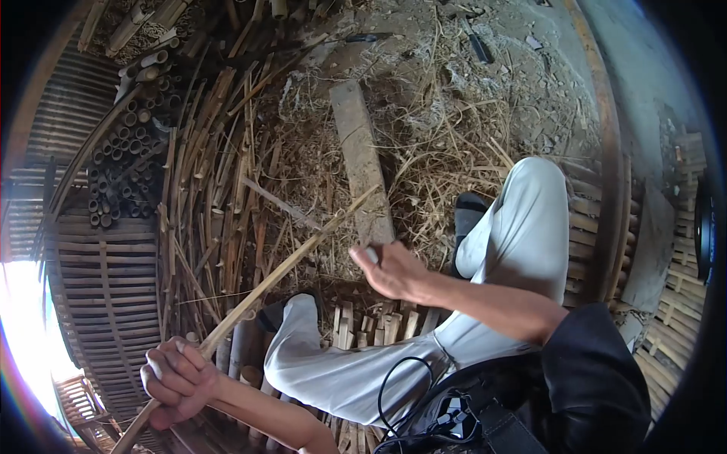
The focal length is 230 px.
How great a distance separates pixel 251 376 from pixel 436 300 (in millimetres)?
951

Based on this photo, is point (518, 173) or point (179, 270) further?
point (179, 270)

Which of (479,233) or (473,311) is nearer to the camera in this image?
(473,311)

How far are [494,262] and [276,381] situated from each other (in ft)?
1.665

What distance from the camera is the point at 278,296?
0.949 metres

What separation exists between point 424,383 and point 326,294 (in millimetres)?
594

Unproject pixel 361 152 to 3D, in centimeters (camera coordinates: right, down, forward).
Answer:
(1.7, -23.7, 71.4)

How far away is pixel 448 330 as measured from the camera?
37.2 centimetres

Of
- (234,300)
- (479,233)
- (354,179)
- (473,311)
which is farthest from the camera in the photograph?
(234,300)

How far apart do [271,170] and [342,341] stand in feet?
2.312

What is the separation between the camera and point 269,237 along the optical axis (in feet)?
3.010

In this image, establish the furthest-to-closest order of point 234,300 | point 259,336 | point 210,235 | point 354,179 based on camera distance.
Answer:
point 234,300 > point 210,235 > point 259,336 > point 354,179

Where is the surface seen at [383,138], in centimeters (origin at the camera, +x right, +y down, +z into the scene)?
(9.5, -29.8, 74.8)

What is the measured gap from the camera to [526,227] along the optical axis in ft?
0.984

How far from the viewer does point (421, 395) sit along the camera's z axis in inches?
13.94

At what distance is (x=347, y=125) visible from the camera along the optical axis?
0.713 meters

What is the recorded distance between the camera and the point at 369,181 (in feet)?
2.334

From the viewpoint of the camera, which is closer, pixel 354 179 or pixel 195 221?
pixel 354 179

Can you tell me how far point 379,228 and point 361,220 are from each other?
62 mm

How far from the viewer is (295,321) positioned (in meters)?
0.615

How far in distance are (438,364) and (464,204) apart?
485 millimetres

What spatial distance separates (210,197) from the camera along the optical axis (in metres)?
0.897

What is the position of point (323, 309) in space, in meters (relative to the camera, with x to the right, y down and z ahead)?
(-0.130, 0.331, 0.896)
